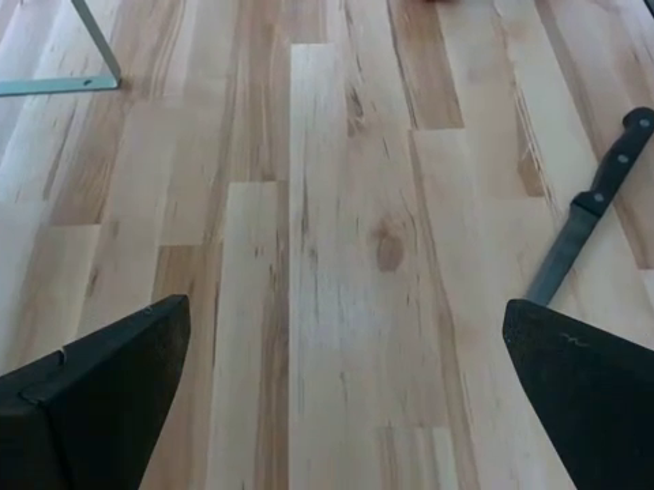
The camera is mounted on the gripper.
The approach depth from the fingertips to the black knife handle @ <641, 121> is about 23.3cm.
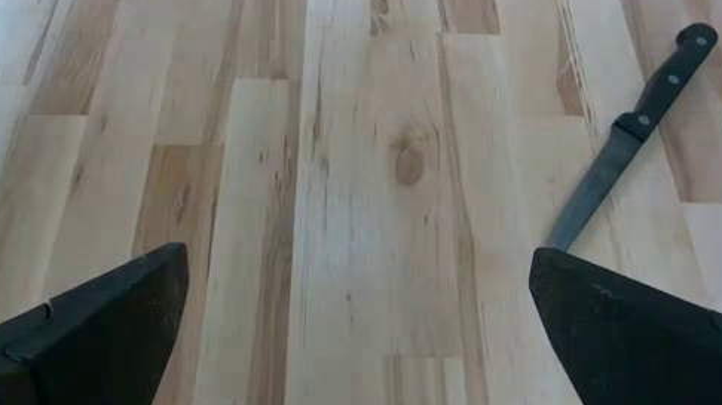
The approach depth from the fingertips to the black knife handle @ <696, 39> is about 23.0cm.
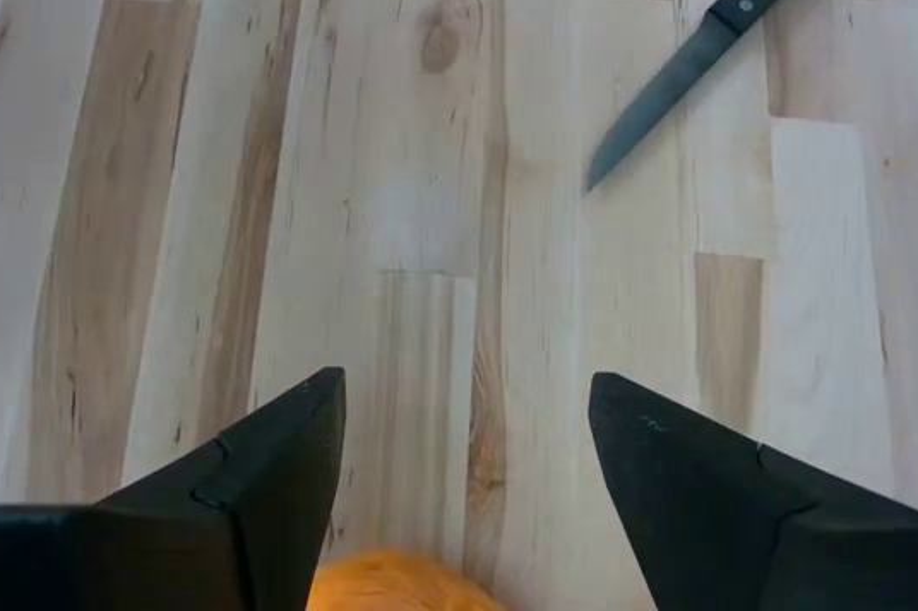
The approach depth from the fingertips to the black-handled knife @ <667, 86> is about 17.5cm.
